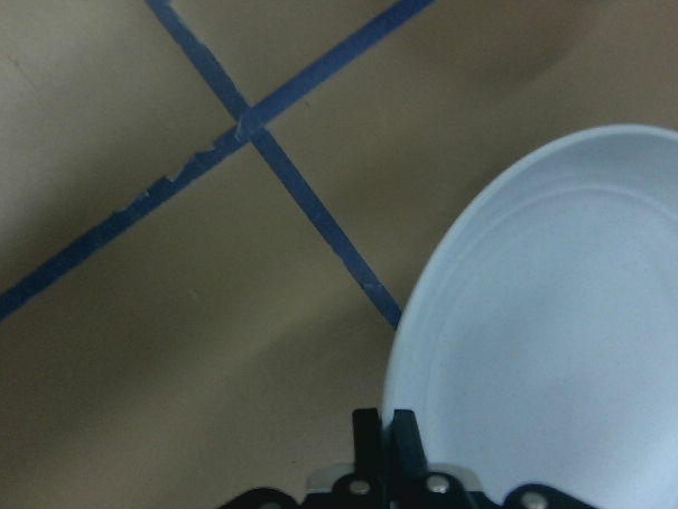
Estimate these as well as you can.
In this photo, of pixel <532, 59> and pixel <131, 66>, the more distant one is pixel <532, 59>.
Pixel <195, 145> is more remote from the camera than pixel <391, 436> by 71 mm.
In camera coordinates, pixel <95, 72> has a depth of 205 mm.
Pixel <57, 249> appears at a camera distance of 218 mm.
The depth of pixel <601, 243> is 234 mm.
